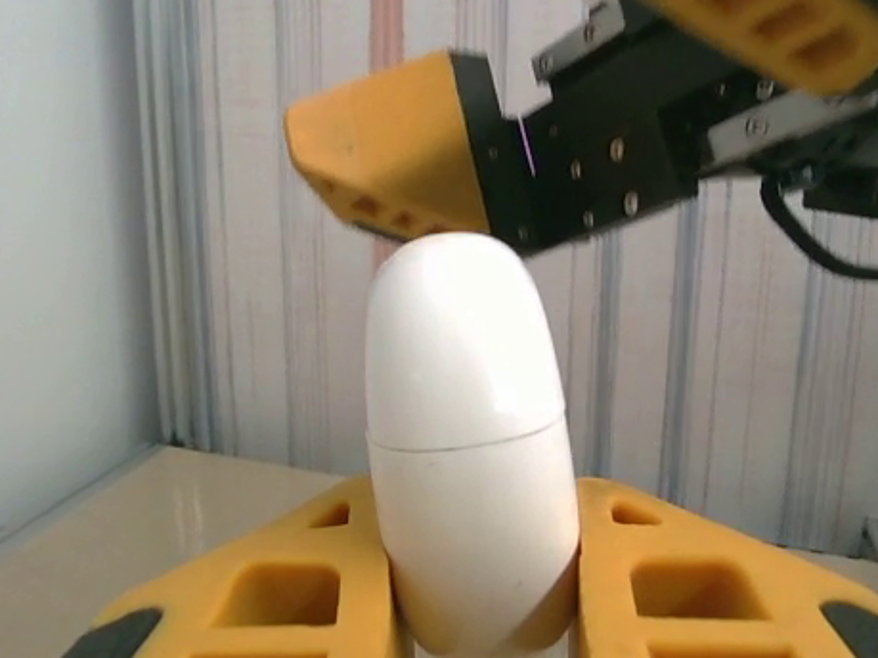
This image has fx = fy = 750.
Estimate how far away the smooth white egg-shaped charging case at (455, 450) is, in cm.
7.1
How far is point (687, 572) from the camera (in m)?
0.07
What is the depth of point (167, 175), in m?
0.81
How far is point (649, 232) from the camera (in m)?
0.70
